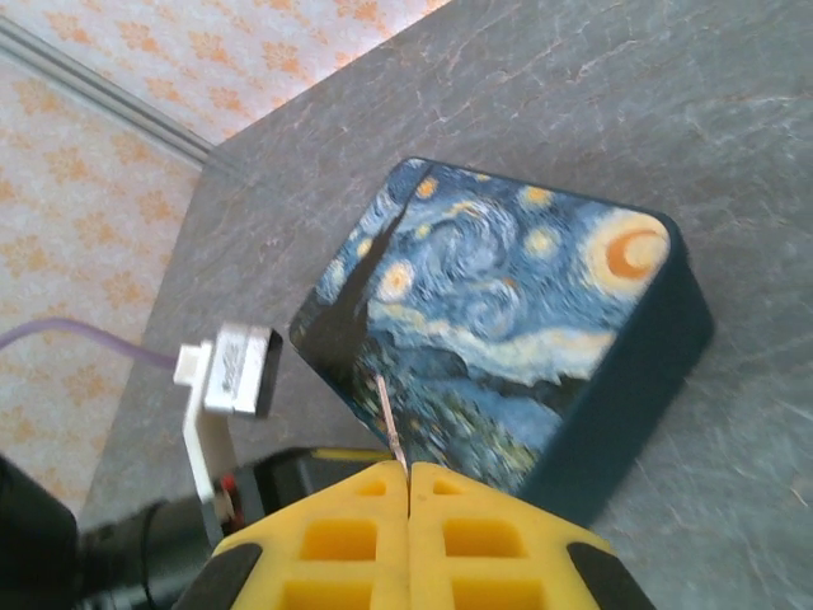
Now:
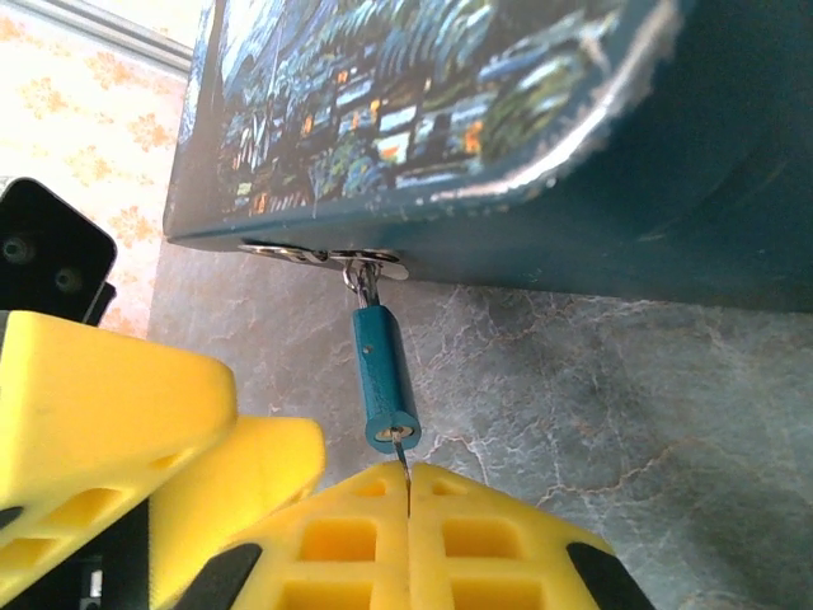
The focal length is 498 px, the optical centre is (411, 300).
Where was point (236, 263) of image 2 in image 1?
hidden
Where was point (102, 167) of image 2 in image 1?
[106, 233]
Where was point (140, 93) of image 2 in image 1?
[153, 171]
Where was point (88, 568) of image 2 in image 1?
out of view
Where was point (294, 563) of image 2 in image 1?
on the gripper
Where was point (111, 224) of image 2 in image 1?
[103, 286]
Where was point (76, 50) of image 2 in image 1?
[106, 127]
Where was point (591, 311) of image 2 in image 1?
hidden
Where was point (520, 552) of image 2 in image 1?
on the gripper
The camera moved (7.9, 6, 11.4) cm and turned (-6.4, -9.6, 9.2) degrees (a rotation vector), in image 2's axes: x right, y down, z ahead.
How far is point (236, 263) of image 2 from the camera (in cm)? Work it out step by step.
Same point in image 1: hidden, so can't triangulate
Depth by eye ≈ 35.0 cm
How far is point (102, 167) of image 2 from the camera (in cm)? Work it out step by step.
Same point in image 1: (106, 233)
Lens distortion: small
Corrected for the turn = (106, 233) rotated by (6.4, 9.6, -9.2) degrees = (197, 224)
Parallax in x = 197 - 102 = 95 px
Pixels from centre = 197 - 411 = -214 px
Depth = (focal length · move right - pixels from centre · move ahead) / parallax = (498 · 7.9 - (-214) · 11.4) / 95 = (3934.2 - (-2439.6)) / 95 = 6373.8 / 95 = 67.1 cm
